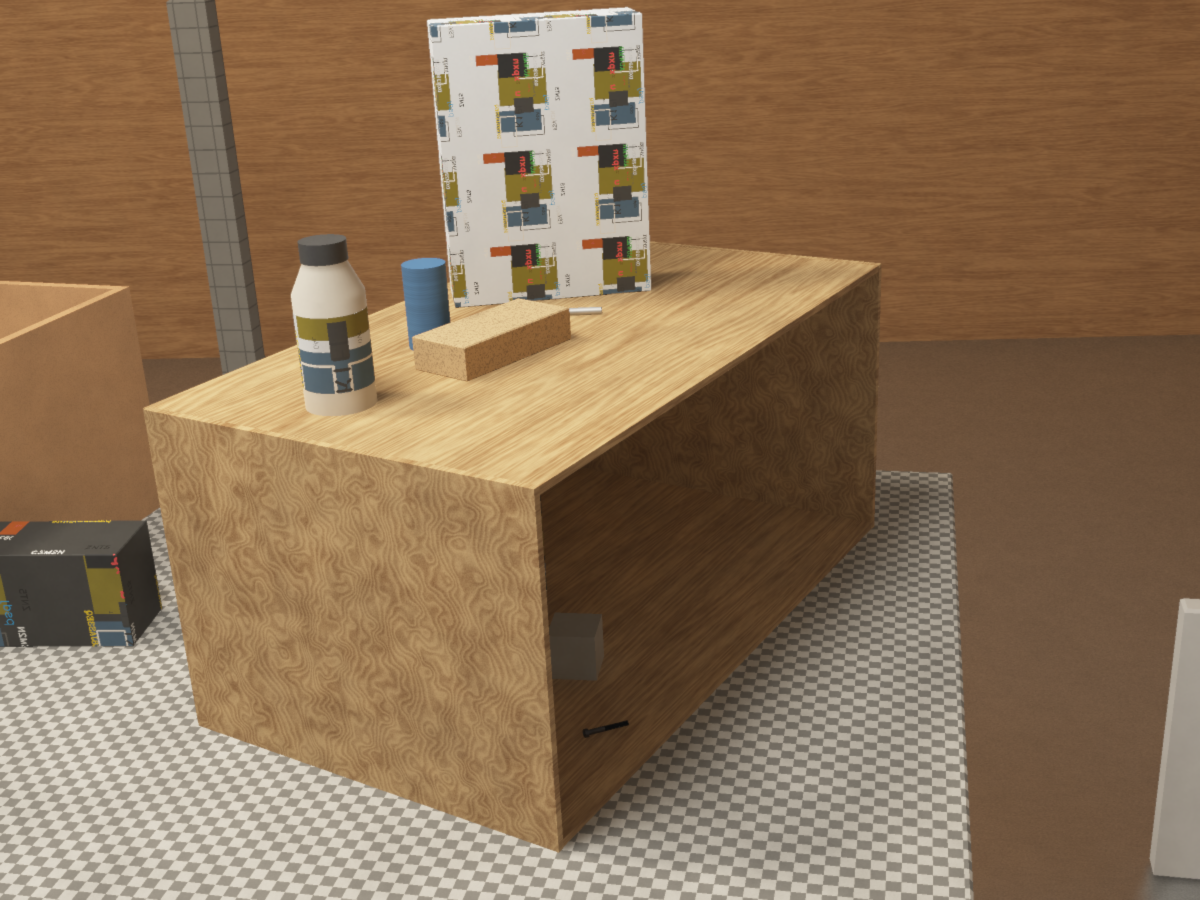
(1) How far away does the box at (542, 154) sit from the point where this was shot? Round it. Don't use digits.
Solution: One hundred ten centimetres.
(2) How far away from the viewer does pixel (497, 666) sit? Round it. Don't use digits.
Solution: Eighty-five centimetres.
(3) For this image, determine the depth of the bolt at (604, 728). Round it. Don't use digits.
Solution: Ninety-eight centimetres.
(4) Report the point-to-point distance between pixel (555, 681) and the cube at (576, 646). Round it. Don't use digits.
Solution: Three centimetres.
